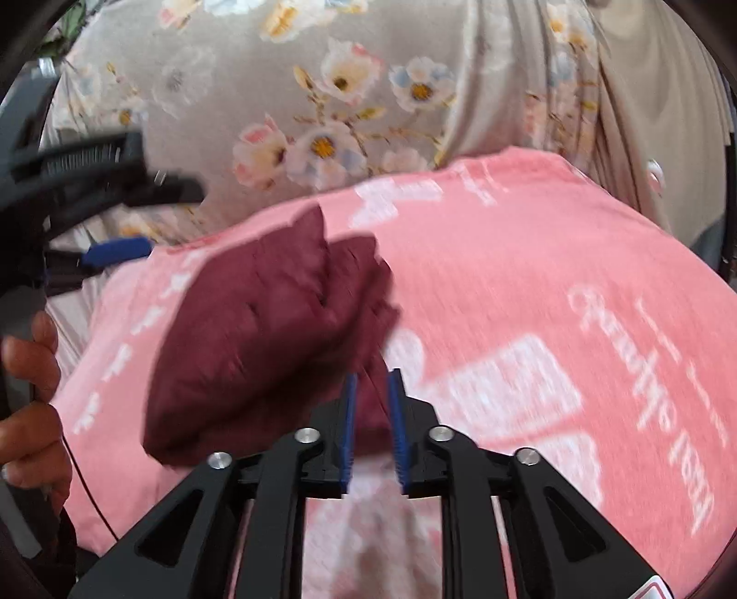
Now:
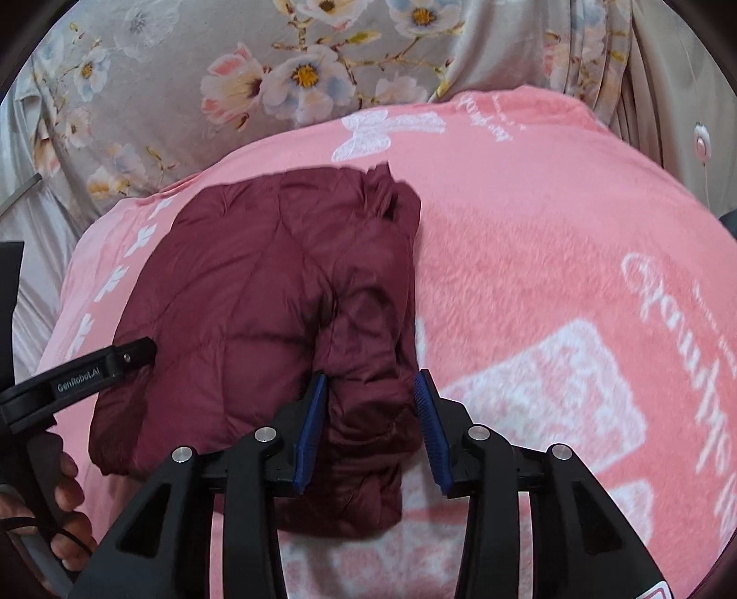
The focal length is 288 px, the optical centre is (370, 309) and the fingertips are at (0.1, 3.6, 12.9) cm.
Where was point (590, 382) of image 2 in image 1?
[535, 372]
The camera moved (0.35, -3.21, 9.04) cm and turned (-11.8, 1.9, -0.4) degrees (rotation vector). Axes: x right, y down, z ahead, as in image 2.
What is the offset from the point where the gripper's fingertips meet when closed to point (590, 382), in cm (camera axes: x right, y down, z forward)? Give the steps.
In image 1: (535, 372)
Lens distortion: too large to triangulate
Depth ~ 12.3 cm
Right of the camera ~ 12.4 cm
Down from the camera ~ 4.1 cm
Offset = (right, down, depth) - fingertips = (12.4, 4.1, 12.3) - (0.1, 3.6, 12.9) = (12.3, 0.5, -0.6) cm
Between the fingers? no
